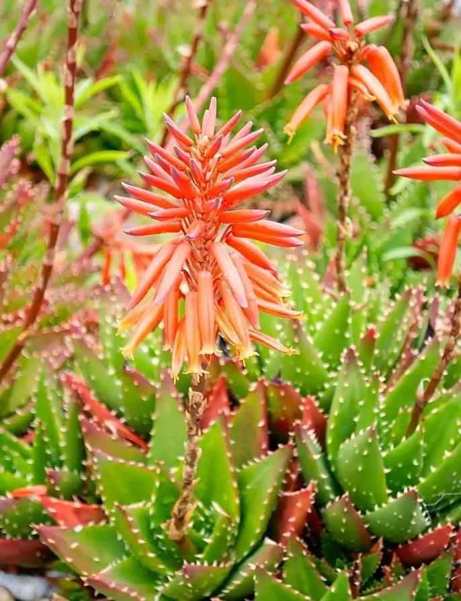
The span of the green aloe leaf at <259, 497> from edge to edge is 0.020 metres.
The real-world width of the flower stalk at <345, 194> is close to 0.006 metres.
